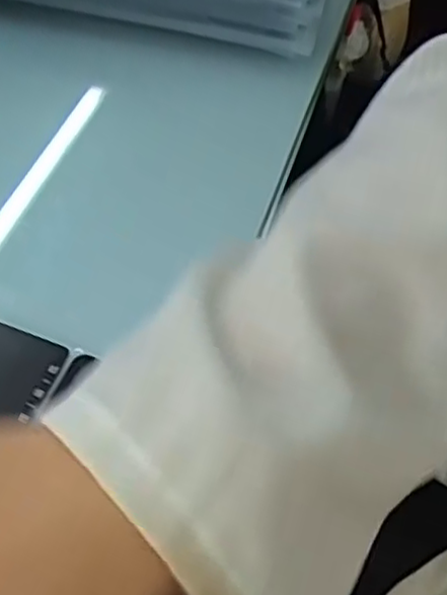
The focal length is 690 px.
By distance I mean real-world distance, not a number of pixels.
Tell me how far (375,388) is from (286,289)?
0.137 feet

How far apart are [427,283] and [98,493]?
0.435ft

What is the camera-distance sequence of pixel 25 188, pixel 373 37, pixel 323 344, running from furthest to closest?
pixel 373 37
pixel 25 188
pixel 323 344

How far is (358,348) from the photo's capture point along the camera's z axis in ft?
0.735

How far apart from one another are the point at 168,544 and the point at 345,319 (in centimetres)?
9.0

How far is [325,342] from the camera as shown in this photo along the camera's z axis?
221 millimetres

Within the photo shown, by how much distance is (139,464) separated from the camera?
0.190 meters

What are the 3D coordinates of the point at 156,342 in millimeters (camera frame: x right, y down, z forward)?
(-21, 14, 218)

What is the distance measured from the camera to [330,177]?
0.266 m

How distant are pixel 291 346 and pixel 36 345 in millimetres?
120

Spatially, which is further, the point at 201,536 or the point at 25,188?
the point at 25,188

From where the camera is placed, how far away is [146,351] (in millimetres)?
216

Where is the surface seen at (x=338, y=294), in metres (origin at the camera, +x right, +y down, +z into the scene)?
(0.038, -0.001, 0.231)

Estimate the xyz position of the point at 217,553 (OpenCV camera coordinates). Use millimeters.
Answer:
(-2, 67, 190)

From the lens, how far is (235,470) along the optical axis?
19.2 centimetres

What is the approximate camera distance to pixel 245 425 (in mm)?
197

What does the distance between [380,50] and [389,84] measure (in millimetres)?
565

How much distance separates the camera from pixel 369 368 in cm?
22.3

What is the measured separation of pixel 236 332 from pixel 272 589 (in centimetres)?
7.3

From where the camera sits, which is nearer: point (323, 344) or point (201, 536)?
point (201, 536)

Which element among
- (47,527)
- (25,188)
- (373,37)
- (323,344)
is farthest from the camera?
(373,37)

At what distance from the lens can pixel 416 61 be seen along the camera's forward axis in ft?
0.983
